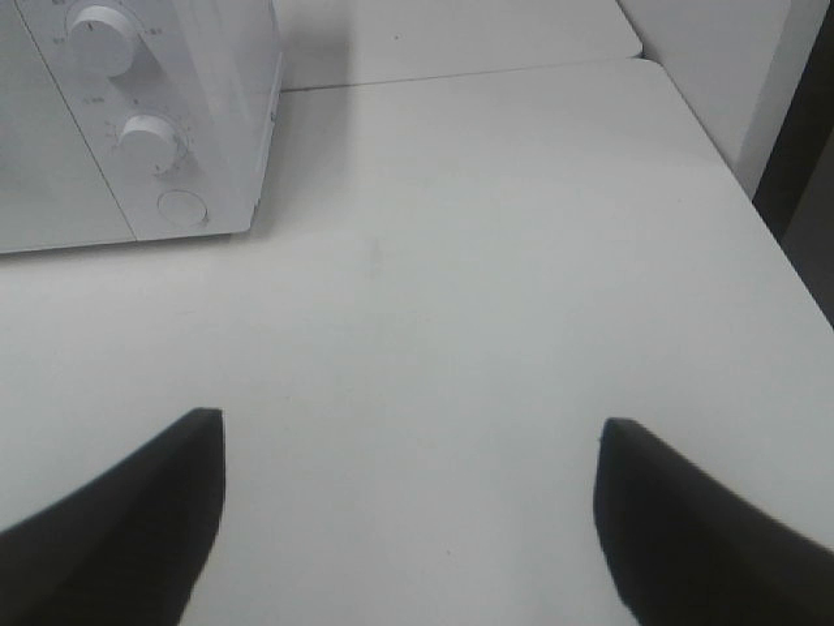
The white microwave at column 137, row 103 is located 0.412 m from the end effector's fingertips.
